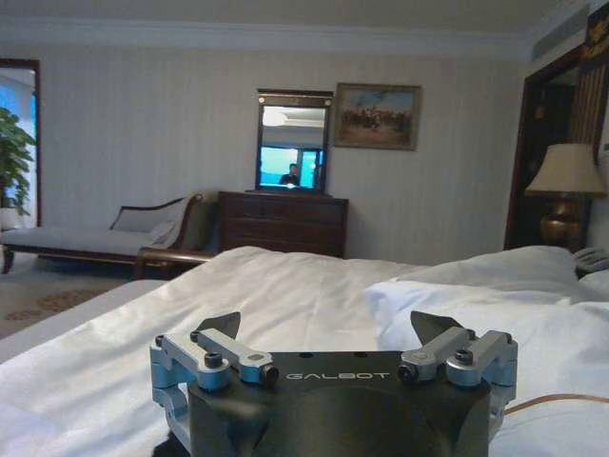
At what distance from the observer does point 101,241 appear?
10.663 feet

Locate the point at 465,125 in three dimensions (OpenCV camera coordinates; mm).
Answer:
(1493, -1016, 3549)

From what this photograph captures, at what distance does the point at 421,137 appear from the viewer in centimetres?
358.8

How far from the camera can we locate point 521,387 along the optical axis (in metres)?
0.317

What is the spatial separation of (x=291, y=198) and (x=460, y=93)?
6.177ft

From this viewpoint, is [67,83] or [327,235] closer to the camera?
[327,235]

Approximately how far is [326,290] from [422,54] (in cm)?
315.3

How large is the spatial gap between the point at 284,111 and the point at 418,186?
146.9 centimetres

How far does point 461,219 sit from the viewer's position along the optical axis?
3.632 meters

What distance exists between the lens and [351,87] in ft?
11.760

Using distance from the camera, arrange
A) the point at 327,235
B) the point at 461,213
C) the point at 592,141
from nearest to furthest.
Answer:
the point at 592,141 → the point at 327,235 → the point at 461,213

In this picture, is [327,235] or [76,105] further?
[76,105]

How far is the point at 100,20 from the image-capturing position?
3676 millimetres

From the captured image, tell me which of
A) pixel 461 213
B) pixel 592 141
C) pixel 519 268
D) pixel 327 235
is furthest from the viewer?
pixel 461 213

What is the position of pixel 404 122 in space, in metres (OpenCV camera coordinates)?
(0.925, -1.052, 3.584)

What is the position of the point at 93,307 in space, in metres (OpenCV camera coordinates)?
(-0.789, 0.274, 1.376)

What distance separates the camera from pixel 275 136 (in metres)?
3.659

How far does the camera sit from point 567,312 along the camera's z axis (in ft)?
1.310

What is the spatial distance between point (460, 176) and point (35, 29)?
4.450 m

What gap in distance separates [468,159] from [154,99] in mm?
3126

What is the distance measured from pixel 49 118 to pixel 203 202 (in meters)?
2.120

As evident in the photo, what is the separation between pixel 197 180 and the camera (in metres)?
3.780

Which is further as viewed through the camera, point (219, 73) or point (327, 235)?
point (219, 73)
